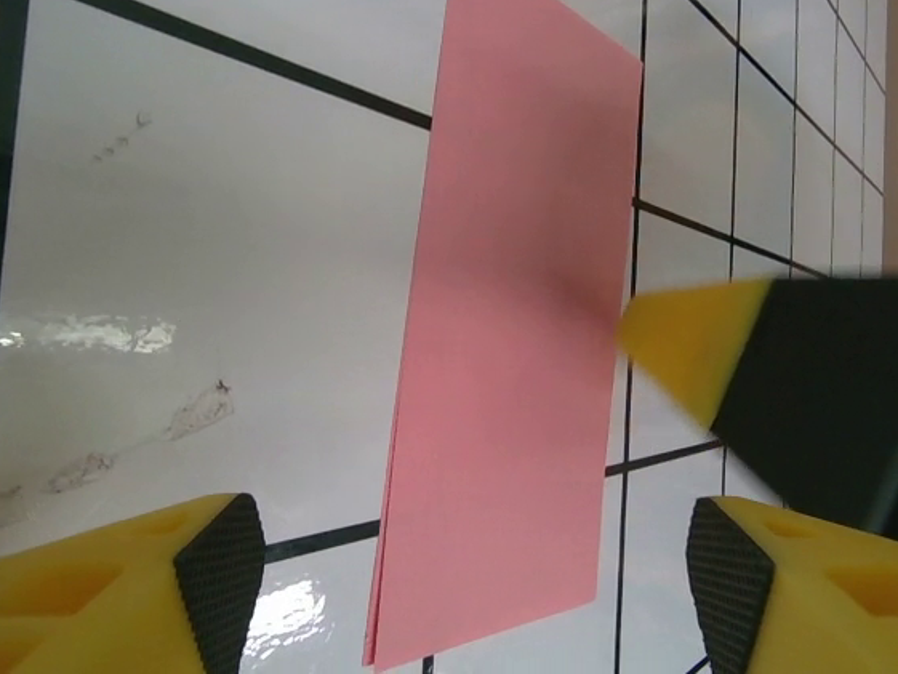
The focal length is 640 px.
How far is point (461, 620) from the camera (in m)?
0.172
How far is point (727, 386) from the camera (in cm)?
12.8
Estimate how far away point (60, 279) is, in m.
0.102
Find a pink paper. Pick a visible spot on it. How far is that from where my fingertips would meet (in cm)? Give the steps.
Where the fingertips would meet: pixel (475, 524), depth ≈ 9.4 cm
Pink paper: pixel (489, 545), depth ≈ 18.0 cm
Ahead = object depth − fingertip depth = 18.0 − 9.4 = 8.6 cm
Right of the fingertips ≈ 0.5 cm
Down from the fingertips ≈ 3.7 cm
Distance = √(ahead² + right² + down²) = √(8.6² + 0.5² + 3.7²) = 9.4 cm
